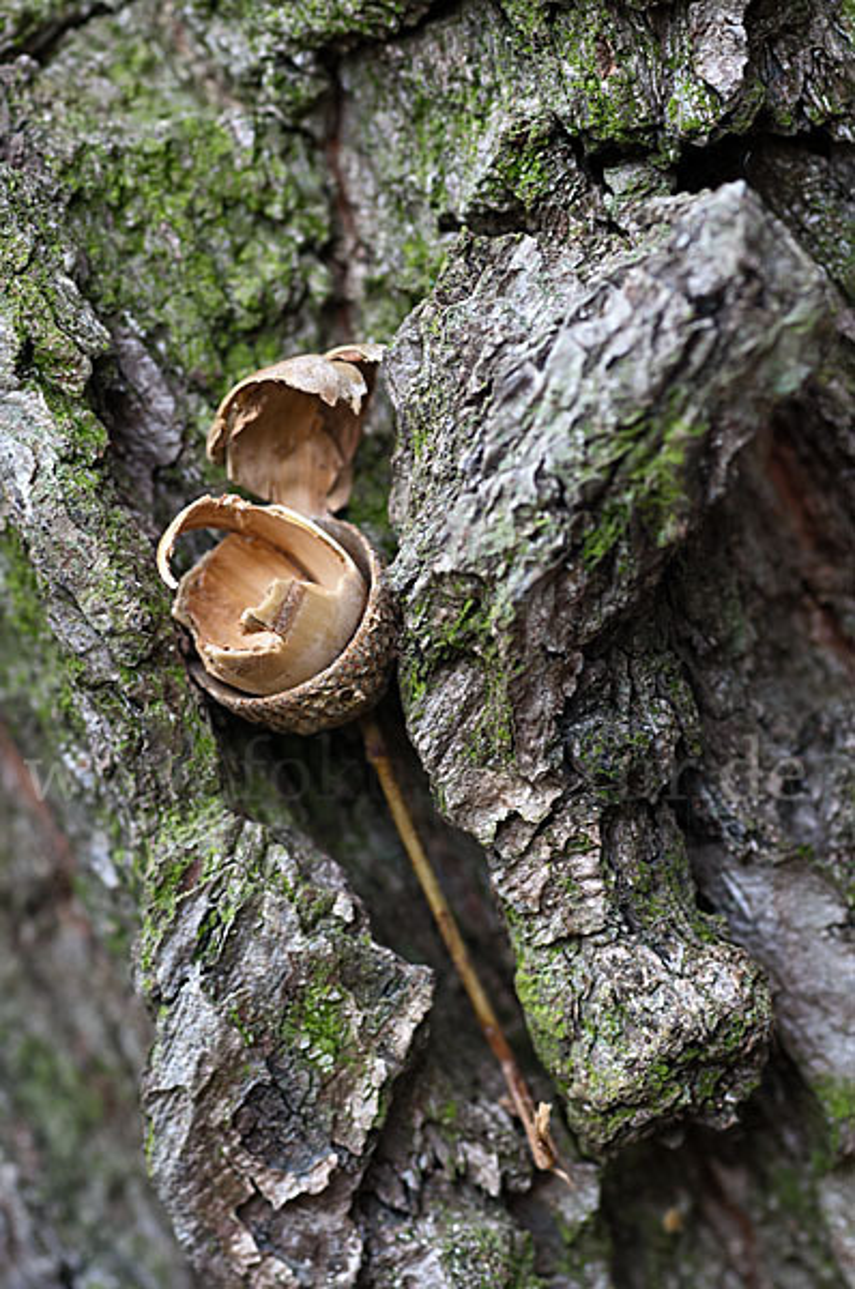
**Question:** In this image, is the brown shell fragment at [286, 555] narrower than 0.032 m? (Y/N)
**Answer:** Y

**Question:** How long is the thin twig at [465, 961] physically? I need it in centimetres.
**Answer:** ~4 cm

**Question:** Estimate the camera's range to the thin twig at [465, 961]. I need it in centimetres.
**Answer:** ~14 cm

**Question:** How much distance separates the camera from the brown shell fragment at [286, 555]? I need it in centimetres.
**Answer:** ~13 cm

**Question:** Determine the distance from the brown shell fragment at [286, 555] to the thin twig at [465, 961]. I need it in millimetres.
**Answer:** ~35 mm

